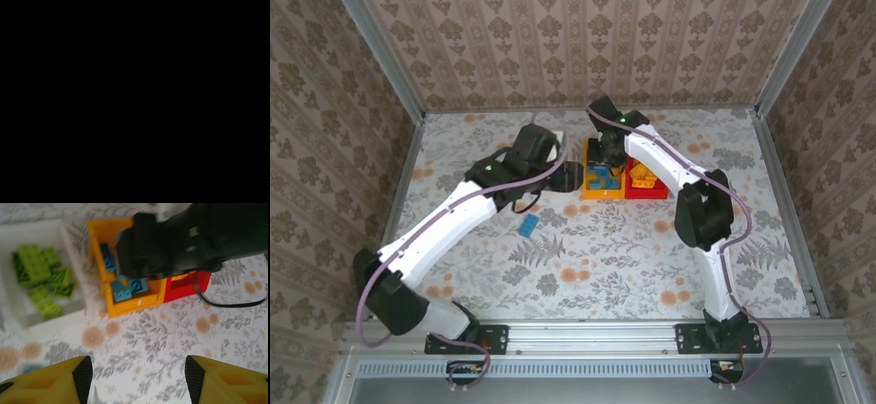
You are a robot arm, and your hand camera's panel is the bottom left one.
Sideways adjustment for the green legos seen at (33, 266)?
left 0.178 m
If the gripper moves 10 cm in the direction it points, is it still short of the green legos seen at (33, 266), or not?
yes
